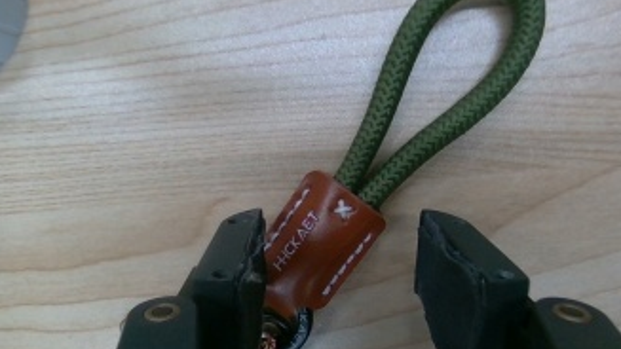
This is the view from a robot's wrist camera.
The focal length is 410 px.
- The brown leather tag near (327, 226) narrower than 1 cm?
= no
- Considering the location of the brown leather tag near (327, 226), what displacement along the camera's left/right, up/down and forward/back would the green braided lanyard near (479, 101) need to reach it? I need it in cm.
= left by 3.7, down by 3.1, forward by 0.6
